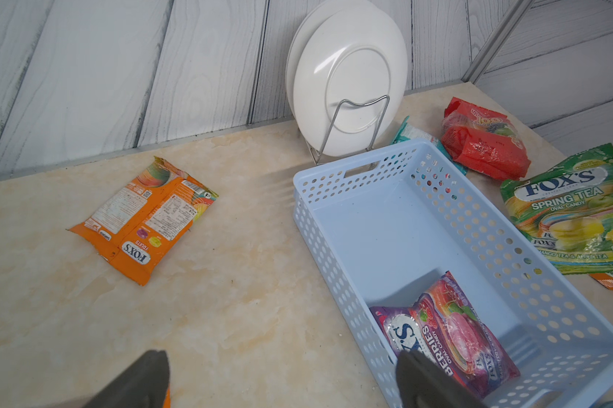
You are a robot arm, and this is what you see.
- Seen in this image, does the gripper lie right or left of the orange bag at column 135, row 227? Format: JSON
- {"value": "right"}
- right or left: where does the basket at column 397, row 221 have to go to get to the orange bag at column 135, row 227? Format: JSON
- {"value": "left"}
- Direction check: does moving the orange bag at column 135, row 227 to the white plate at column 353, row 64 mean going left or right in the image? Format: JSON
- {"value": "right"}
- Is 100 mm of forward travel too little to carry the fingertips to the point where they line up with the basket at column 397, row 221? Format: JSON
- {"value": true}
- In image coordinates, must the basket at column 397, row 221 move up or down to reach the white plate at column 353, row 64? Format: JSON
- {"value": "up"}
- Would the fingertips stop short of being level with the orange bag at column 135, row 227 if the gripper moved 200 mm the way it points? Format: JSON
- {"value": true}
